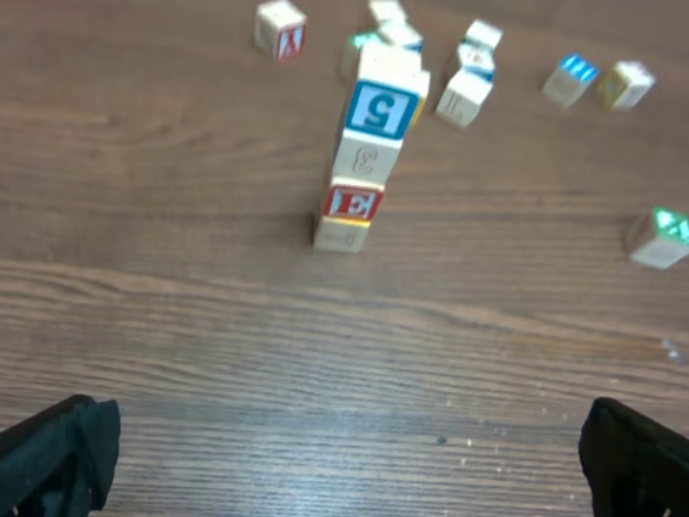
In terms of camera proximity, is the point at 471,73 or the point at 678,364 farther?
the point at 471,73

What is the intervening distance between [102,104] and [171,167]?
0.075m

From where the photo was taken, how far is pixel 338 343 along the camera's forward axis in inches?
10.39

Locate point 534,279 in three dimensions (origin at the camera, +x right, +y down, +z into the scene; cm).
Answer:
(13.0, 1.4, 32.3)

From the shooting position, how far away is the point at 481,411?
0.857 feet

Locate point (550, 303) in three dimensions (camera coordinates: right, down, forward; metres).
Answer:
(0.138, 0.030, 0.314)

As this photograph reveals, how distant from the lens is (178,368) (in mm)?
236

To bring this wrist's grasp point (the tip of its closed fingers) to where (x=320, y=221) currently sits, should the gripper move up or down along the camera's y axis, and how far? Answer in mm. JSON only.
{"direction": "up", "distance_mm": 55}

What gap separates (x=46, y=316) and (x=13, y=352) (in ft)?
0.073

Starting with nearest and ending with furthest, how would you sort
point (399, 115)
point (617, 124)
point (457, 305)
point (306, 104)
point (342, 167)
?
1. point (399, 115)
2. point (342, 167)
3. point (457, 305)
4. point (306, 104)
5. point (617, 124)

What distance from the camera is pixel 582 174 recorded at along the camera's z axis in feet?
1.304

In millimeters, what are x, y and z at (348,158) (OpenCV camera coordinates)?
(2, -51, 238)

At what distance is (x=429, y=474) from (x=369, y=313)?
0.303ft

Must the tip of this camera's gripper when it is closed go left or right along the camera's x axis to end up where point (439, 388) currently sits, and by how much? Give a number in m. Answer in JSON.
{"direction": "right", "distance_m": 0.057}

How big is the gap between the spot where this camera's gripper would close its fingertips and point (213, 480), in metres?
0.148

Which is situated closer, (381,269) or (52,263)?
(52,263)

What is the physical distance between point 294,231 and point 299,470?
0.141 meters

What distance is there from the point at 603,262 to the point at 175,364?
0.303 meters

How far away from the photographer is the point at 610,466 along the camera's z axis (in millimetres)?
77

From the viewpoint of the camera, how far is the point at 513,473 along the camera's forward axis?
0.246 metres

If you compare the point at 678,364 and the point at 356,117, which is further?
the point at 678,364

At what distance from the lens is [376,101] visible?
0.211 meters

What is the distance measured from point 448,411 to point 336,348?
70 millimetres

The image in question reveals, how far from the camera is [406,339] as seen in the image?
0.276 m

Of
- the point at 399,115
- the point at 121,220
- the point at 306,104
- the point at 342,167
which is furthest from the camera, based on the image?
the point at 306,104

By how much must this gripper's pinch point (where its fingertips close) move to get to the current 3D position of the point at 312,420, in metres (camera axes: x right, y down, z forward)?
(-0.014, 0.049, 0.143)

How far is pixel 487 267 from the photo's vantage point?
1.047ft
